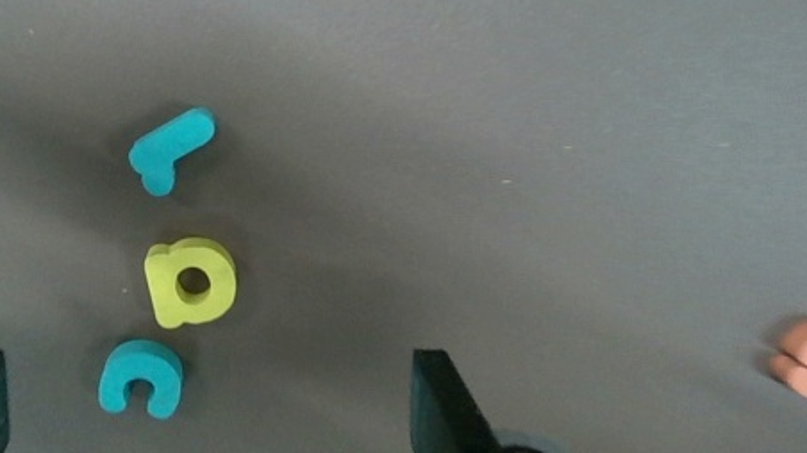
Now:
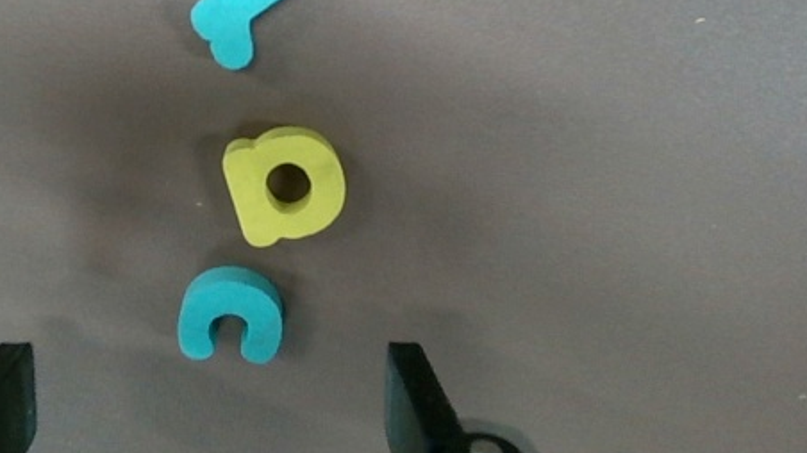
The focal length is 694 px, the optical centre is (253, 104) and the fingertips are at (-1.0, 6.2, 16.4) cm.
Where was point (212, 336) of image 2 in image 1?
[125, 395]
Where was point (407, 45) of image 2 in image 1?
[291, 184]
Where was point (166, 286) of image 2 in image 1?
[93, 352]
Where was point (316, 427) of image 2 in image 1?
out of view
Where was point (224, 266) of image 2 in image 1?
[139, 340]
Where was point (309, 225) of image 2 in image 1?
[207, 314]
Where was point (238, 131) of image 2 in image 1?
[160, 236]
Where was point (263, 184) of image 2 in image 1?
[174, 281]
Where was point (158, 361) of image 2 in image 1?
[80, 412]
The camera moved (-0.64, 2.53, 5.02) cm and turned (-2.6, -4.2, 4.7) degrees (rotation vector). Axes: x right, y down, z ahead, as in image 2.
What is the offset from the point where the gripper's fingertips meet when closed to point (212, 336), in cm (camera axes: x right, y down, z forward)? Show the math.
Same point in image 1: (125, 395)
Lens distortion: small
Without the rotation = (125, 395) rotated by (2.6, 4.2, -4.7) degrees = (201, 363)
Disparity in y = 363 - 336 = 27 px
Pixels from centre = 363 - 104 = 259 px
Depth = (focal length * move down - pixels from centre * move ahead) / disparity = (694 * 2.53 - 259 * 5.02) / 27 = (1755.82 - 1300.18) / 27 = 455.64 / 27 = 16.9 cm
Right of the camera = (x - centre x) * depth / focal length = (212 - 253) * 16.9 / 694 = -1.0 cm
Down from the camera = (y - centre y) * depth / focal length = (336 - 104) * 16.9 / 694 = 5.6 cm
From the fingertips = (right, down, depth) - fingertips = (-1.0, 5.6, 16.9) - (-1.0, 6.2, 16.4) = (0.0, -0.6, 0.5) cm
If I closed now, would that point be between the fingertips? maybe
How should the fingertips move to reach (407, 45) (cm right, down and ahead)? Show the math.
Same point in image 1: (291, 184)
Lens distortion: small
Without the rotation = (291, 184) rotated by (2.6, 4.2, -4.7) degrees = (347, 147)
Disparity in y = 147 - 45 = 102 px
Pixels from centre = 147 - 104 = 43 px
Depth = (focal length * move down - pixels from centre * move ahead) / disparity = (694 * 2.53 - 43 * 5.02) / 102 = (1755.82 - 215.86) / 102 = 1539.96 / 102 = 15.1 cm
Right of the camera = (x - centre x) * depth / focal length = (407 - 253) * 15.1 / 694 = 3.4 cm
Down from the camera = (y - centre y) * depth / focal length = (45 - 104) * 15.1 / 694 = -1.3 cm
From the fingertips = (right, down, depth) - fingertips = (3.4, -1.3, 15.1) - (-1.0, 6.2, 16.4) = (4.4, -7.5, -1.3) cm
If I closed now, would that point be between the fingertips? no
